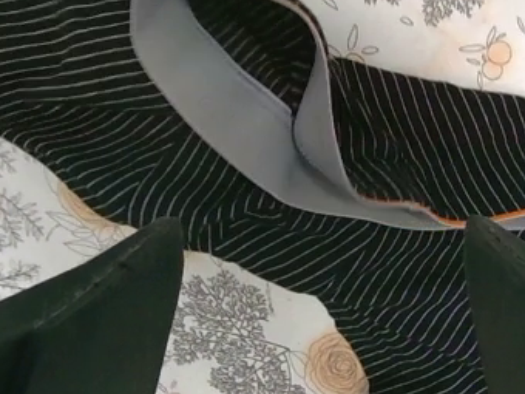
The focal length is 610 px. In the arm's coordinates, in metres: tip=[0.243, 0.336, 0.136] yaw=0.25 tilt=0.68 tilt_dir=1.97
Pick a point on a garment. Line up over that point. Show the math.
Garment: pixel (150, 68)
Spot straight below the gripper: (355, 151)
Gap right in the picture ≈ -0.078 m
Gap up in the picture ≈ 0.033 m
Picture right, in the arm's axes = (cos(yaw), sin(yaw)) = (cos(0.25), sin(0.25)) = (0.969, 0.247)
Picture up, in the arm's axes = (-sin(yaw), cos(yaw)) = (-0.247, 0.969)
Move = gap right × picture right + gap up × picture up = -0.078 × (0.969, 0.247) + 0.033 × (-0.247, 0.969) = (-0.084, 0.013) m
Target = tip + move = (0.243, 0.336) + (-0.084, 0.013) = (0.159, 0.349) m
Length of the move = √((-0.084)² + 0.013²) = 0.085 m
Lined up before moving (within 0.02 m)? 0.085 ≥ 0.02, so no
